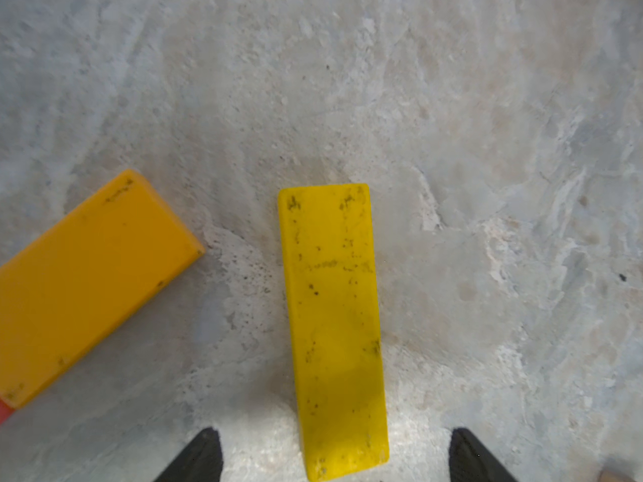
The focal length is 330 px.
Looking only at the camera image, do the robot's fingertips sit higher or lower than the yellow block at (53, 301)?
lower

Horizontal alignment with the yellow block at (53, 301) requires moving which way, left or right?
left

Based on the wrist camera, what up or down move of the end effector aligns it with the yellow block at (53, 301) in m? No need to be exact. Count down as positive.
-0.04

